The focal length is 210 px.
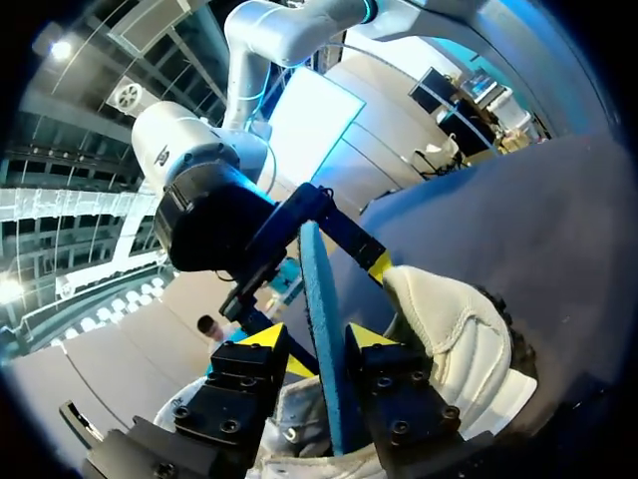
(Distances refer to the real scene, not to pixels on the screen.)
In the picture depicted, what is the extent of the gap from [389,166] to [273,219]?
214.9 cm

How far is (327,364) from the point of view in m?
0.075

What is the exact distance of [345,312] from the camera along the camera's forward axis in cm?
40.8

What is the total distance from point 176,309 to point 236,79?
2.514 metres

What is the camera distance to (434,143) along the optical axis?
1.933 metres

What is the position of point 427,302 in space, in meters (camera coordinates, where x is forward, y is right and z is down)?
(0.079, 0.047, 0.025)

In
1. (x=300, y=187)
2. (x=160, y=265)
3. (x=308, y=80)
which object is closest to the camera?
(x=300, y=187)

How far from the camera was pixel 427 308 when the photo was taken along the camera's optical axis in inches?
3.06

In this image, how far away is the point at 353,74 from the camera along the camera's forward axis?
6.014 ft

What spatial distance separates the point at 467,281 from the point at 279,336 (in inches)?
7.80

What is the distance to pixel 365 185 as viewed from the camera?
6.739 feet

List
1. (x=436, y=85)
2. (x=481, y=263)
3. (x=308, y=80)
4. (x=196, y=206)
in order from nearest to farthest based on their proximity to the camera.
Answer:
(x=196, y=206)
(x=481, y=263)
(x=308, y=80)
(x=436, y=85)

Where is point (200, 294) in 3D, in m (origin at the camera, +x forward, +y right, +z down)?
(2.289, -1.452, 0.629)

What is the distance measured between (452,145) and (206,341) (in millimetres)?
3239

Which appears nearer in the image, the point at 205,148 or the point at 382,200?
the point at 205,148

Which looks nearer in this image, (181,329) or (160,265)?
(181,329)

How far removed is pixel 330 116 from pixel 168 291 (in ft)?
8.494

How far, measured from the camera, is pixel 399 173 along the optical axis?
6.548 ft

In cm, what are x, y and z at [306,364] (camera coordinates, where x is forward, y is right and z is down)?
(14.7, -0.9, 9.5)

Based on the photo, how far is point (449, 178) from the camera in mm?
373

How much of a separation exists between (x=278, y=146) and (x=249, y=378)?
208.8 centimetres

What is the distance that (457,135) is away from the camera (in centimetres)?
172.1
